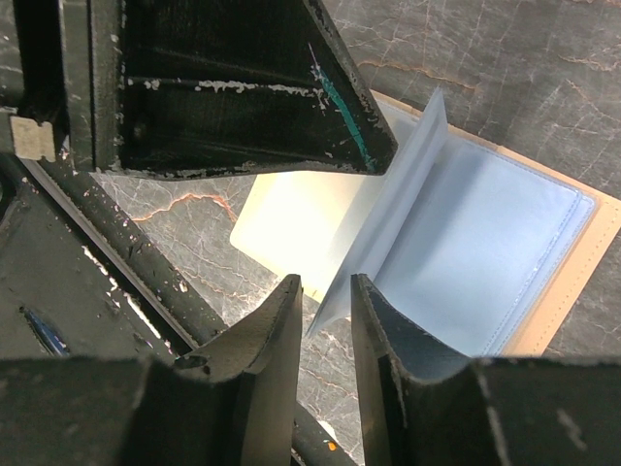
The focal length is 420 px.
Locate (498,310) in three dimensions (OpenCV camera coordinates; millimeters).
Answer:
(81, 33, 175)

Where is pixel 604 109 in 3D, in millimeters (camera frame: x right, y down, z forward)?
(124, -52, 170)

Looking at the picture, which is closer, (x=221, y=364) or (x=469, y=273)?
(x=221, y=364)

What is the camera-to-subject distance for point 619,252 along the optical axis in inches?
6.54

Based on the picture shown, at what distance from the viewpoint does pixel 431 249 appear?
187 millimetres

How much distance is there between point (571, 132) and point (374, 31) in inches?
4.13

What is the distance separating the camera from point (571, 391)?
3.1 cm

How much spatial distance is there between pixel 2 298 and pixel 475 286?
0.300 metres

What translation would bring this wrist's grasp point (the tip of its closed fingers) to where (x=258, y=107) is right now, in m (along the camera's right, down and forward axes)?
(-0.019, -0.050, -0.040)

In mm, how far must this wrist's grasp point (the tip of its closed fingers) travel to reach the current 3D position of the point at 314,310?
66

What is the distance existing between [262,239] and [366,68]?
0.337 feet

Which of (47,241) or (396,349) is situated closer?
(396,349)

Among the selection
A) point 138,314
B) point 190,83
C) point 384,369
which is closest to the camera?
point 384,369

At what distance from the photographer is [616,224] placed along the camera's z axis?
16.4 cm

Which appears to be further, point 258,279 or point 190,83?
point 258,279

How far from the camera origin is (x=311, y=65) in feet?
0.344

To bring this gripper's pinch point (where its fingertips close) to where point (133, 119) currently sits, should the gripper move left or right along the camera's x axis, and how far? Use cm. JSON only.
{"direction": "left", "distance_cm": 4.8}

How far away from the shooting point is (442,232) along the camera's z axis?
0.185 metres

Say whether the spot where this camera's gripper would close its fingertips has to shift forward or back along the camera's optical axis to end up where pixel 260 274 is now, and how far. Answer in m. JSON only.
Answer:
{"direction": "forward", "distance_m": 0.077}

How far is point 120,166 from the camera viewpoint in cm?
9.8

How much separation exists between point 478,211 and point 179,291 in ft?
0.602

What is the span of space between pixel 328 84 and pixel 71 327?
24.5 cm

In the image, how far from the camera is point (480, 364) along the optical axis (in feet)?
0.112

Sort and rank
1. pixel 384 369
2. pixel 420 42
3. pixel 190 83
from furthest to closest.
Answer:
1. pixel 420 42
2. pixel 190 83
3. pixel 384 369

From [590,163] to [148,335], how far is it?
245 millimetres

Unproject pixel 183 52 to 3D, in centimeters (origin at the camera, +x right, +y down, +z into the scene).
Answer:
(-2.9, -4.1, 9.7)

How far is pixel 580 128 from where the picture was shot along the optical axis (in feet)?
0.568
